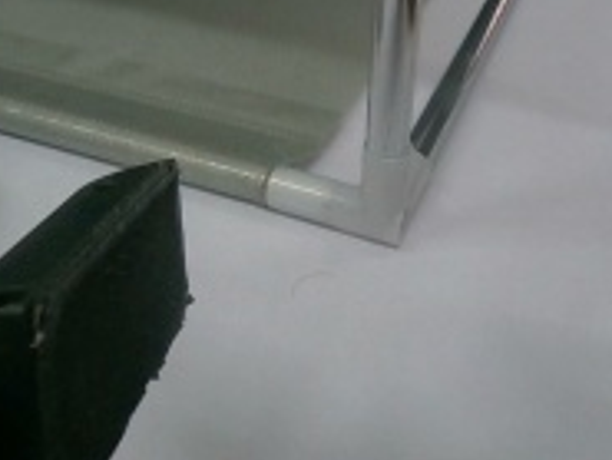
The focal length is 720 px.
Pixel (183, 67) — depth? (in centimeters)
23.9 centimeters

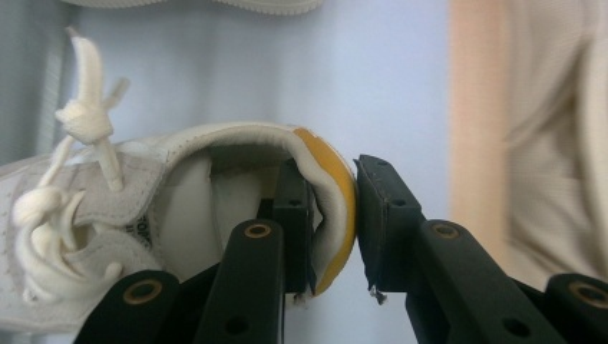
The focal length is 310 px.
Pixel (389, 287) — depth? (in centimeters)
7.5 centimeters

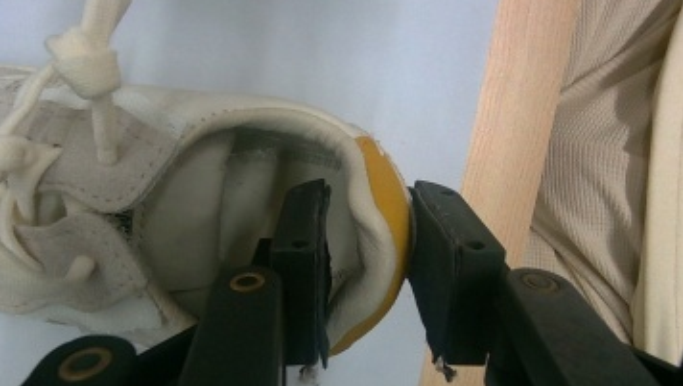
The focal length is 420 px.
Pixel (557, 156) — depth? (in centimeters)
23.4 centimeters

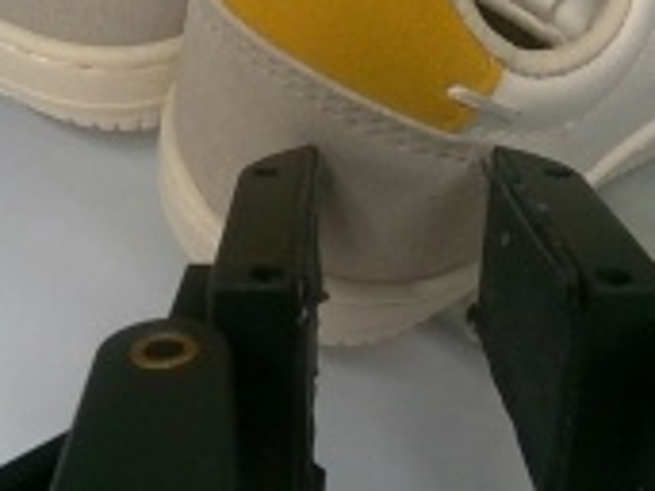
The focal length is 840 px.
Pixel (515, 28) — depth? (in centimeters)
10.9 centimeters

